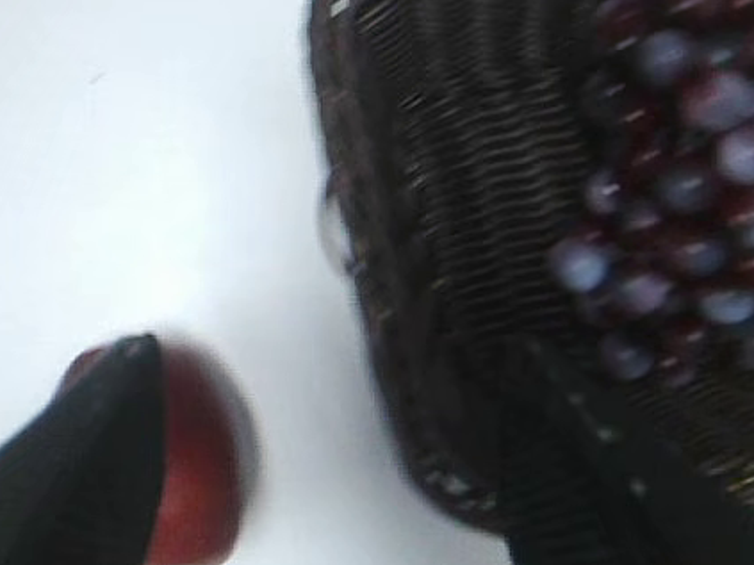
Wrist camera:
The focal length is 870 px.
lateral move to align with the basket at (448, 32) (centimeters) = right 4.8
